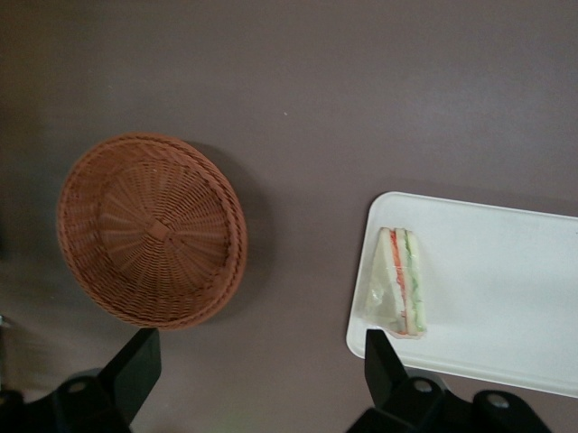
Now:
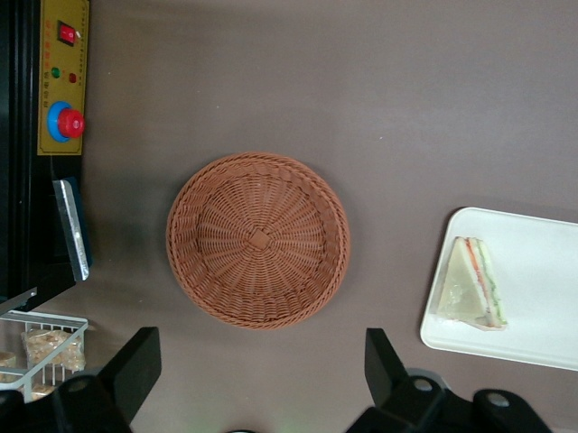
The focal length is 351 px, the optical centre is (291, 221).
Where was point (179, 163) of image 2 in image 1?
[77, 150]
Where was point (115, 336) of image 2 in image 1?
[30, 334]
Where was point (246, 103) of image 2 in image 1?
[138, 81]
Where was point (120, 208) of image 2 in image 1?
[24, 199]
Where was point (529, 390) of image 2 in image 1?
hidden
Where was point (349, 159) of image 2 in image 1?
[253, 139]
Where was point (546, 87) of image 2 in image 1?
[475, 45]
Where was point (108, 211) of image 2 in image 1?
[13, 202]
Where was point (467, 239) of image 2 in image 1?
[393, 230]
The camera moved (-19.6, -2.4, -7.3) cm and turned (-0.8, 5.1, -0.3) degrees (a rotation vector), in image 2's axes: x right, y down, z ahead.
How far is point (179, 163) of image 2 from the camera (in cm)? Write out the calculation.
In image 1: (77, 150)
Lens distortion: small
With the camera's turn undone = (77, 150) rotated by (0.8, -5.1, 0.3) degrees = (31, 139)
Shift in x = 31 − 179 = -148 px
Pixels from centre = 31 − 291 = -260 px
Depth = (focal length × move right − pixels from centre × move ahead) / shift = (351 × (-19.6) − (-260) × (-7.3)) / (-148) = (-6879.6 − 1898) / (-148) = -8777.6 / (-148) = 59.3 cm
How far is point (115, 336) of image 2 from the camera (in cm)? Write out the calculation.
In image 1: (30, 334)
Lens distortion: small
With the camera's turn undone = (30, 334) rotated by (0.8, -5.1, 0.3) degrees = (-21, 335)
Shift in x = -21 − 115 = -136 px
Pixels from centre = -21 − 291 = -312 px
Depth = (focal length × move right − pixels from centre × move ahead) / shift = (351 × (-19.6) − (-312) × (-7.3)) / (-136) = (-6879.6 − 2277.6) / (-136) = -9157.2 / (-136) = 67.3 cm
